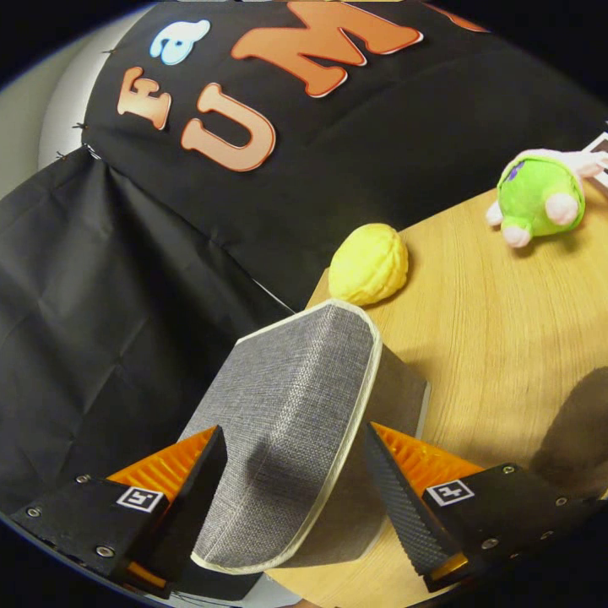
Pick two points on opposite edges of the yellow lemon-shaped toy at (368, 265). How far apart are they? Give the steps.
Physical span: about 14.2 cm
Edge pixels: (329, 265), (409, 265)
Span in the image = 409 - 329 = 80 px
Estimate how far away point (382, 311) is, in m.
0.47
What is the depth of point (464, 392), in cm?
25.1
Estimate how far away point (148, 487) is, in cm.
7.5
